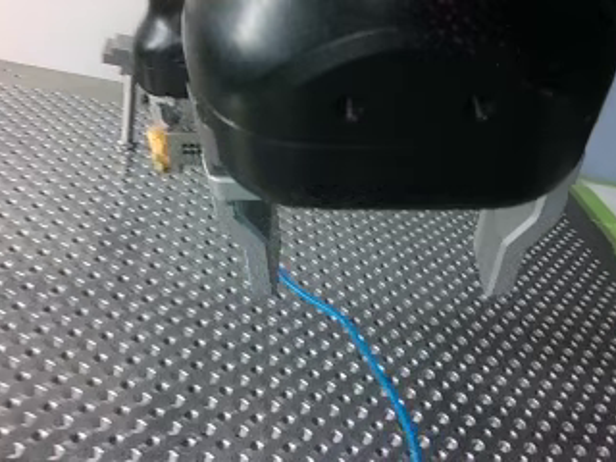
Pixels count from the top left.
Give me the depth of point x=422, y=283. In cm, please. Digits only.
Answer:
53.2
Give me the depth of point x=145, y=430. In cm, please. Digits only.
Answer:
34.6
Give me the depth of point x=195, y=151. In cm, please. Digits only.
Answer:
34.1
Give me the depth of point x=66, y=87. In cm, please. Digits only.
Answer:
69.6
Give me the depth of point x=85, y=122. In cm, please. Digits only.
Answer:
63.9
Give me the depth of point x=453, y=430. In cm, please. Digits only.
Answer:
39.6
